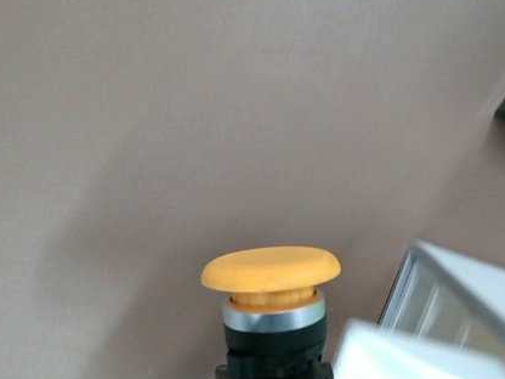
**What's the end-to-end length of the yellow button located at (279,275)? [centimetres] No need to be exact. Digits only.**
4

